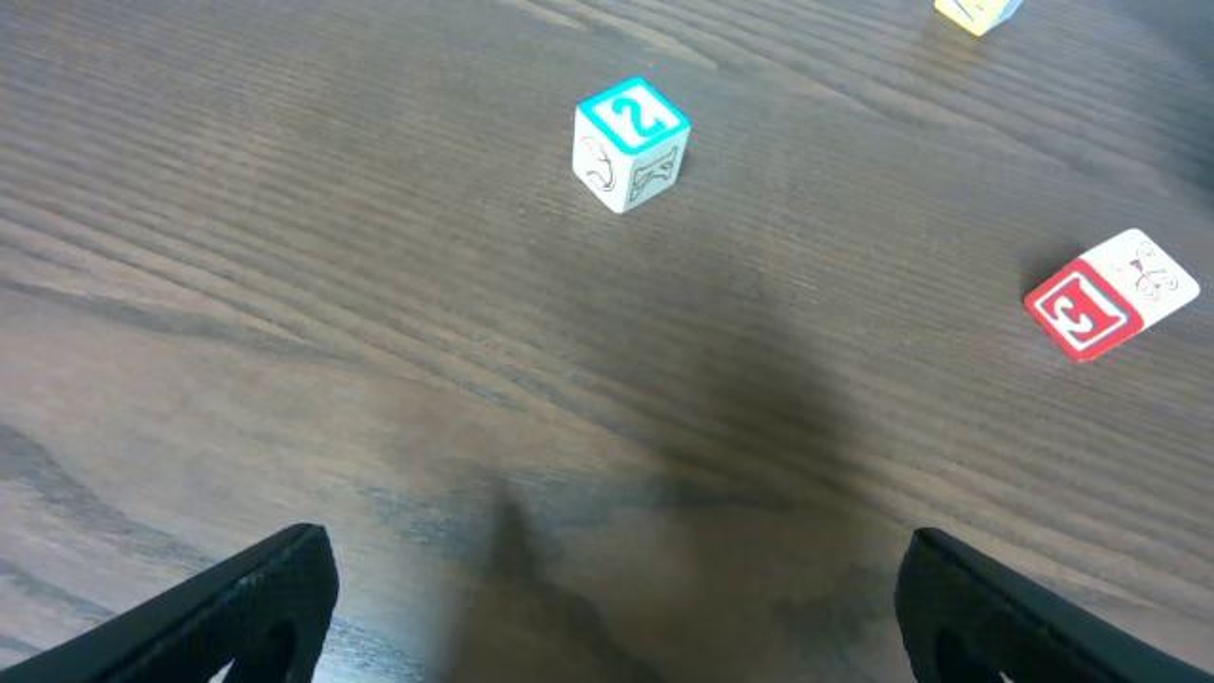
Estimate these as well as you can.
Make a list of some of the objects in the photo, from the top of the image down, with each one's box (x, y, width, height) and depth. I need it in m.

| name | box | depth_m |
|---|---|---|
| white blue block | [573, 76, 117, 136] | 0.204 |
| red white block | [1024, 228, 177, 134] | 0.197 |

